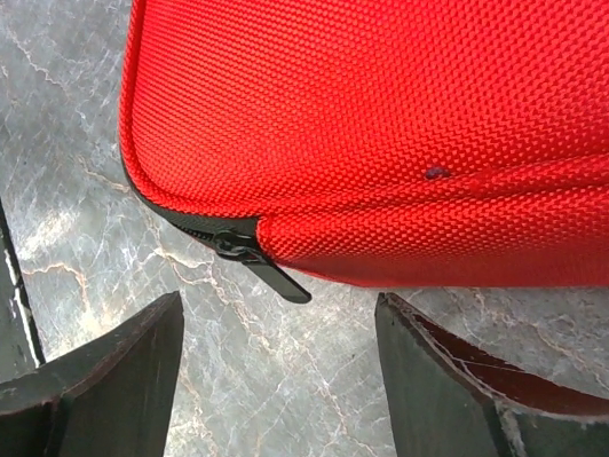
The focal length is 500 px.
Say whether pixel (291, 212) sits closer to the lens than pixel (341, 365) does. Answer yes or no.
Yes
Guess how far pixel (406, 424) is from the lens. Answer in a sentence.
Looking through the camera, pixel (406, 424) is about 113 mm away.
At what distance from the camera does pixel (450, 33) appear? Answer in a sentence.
The z-distance from the camera to pixel (450, 33) is 111 mm.
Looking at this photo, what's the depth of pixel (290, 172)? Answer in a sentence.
The camera is separated from pixel (290, 172) by 125 mm.
